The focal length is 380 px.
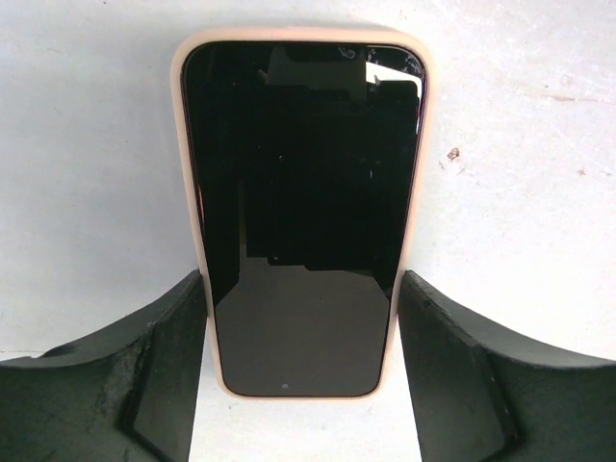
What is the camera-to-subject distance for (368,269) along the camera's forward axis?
5.32 inches

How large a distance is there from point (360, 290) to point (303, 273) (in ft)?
0.072

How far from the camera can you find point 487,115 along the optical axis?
12.1 cm

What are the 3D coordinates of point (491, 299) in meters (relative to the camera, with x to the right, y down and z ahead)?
(0.075, 0.027, 0.156)

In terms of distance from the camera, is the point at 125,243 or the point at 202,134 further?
the point at 125,243

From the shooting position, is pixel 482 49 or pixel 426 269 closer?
pixel 482 49

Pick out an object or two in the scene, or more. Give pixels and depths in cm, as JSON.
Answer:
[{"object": "pale phone case", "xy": [297, 35], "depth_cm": 10.2}]

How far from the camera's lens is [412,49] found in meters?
0.105

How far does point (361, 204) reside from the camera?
12.4 centimetres

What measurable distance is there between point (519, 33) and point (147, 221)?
0.136 metres

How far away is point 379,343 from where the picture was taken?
15.0 cm

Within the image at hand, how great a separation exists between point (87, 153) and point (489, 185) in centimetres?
13.9

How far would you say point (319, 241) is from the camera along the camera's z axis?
0.425 ft

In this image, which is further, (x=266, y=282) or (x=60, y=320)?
(x=60, y=320)

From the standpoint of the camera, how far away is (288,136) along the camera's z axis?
0.113 meters

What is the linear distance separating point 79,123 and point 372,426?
7.42 inches

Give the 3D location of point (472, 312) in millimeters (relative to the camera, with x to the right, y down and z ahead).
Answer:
(41, 20, 96)

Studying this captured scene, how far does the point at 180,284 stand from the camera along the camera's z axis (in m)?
0.128
